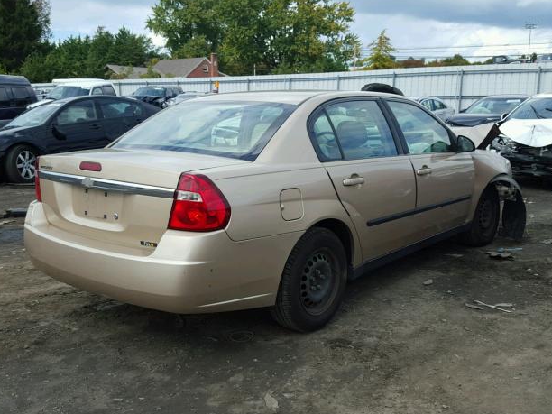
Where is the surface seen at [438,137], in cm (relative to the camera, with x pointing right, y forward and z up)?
(149, 525, 63)

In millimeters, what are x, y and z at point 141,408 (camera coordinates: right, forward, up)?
(-688, 2942, -1026)

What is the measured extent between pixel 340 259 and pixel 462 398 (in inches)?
50.1

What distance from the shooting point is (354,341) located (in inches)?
147

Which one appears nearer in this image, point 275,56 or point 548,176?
point 548,176

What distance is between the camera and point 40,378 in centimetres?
325

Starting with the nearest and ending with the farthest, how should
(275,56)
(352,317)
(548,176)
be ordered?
1. (352,317)
2. (548,176)
3. (275,56)

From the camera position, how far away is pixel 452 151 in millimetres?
5307

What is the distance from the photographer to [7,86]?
44.7ft

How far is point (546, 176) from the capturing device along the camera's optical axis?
953 centimetres

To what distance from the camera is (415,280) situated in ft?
16.4

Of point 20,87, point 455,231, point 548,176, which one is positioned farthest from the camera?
point 20,87

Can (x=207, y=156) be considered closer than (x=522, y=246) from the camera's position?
Yes

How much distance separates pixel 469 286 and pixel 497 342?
115cm

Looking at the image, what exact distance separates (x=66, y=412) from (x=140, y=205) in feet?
3.74

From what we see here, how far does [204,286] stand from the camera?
3.14 meters

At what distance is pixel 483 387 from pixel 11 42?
197 feet

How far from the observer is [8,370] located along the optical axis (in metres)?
3.33

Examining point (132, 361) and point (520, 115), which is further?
point (520, 115)

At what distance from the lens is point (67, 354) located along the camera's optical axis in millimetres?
3554

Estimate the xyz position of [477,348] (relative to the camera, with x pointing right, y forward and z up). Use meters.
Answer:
(1.27, 3.64, -0.89)

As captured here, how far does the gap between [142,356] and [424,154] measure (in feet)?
9.28

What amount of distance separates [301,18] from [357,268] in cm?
6443
